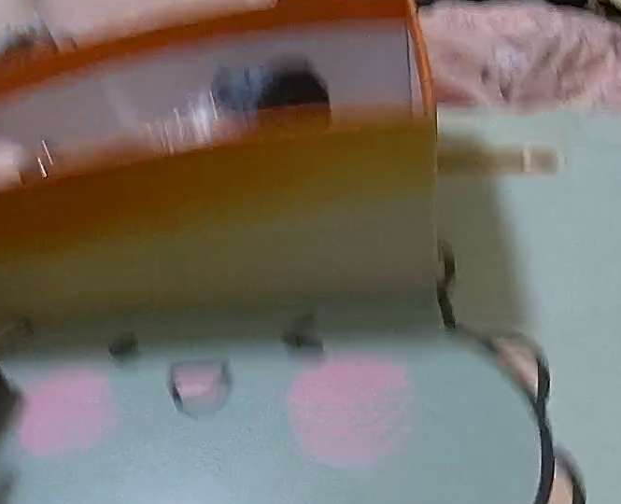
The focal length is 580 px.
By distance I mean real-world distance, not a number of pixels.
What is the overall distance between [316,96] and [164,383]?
0.11 meters

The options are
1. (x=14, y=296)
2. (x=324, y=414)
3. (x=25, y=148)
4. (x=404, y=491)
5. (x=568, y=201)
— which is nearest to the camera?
(x=404, y=491)

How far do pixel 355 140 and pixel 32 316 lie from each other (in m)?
0.13

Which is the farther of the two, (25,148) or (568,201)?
(25,148)

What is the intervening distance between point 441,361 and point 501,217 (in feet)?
0.24

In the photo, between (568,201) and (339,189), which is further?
(568,201)

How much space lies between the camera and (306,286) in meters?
0.17

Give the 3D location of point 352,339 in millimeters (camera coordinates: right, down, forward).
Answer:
(12, 26, 169)

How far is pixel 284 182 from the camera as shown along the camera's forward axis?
0.14 metres

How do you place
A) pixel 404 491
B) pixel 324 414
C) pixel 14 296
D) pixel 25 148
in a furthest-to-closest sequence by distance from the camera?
pixel 25 148 → pixel 14 296 → pixel 324 414 → pixel 404 491

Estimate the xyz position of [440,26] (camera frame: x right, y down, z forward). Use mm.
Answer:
(153, -289, 671)

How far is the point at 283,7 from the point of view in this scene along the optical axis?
230 mm

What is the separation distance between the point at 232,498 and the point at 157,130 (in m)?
0.19

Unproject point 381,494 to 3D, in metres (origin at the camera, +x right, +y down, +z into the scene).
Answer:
(0.017, 0.058, 0.129)

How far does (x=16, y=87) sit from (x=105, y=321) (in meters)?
0.15

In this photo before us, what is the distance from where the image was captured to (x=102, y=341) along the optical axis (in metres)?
0.18

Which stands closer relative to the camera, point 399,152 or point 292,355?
point 399,152

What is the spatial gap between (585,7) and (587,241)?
3.400ft

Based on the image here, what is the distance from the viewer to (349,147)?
136mm

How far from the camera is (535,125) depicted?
0.840ft

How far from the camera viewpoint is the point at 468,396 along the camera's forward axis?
14.7 centimetres

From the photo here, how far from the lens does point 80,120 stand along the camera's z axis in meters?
0.27

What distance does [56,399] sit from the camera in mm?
164
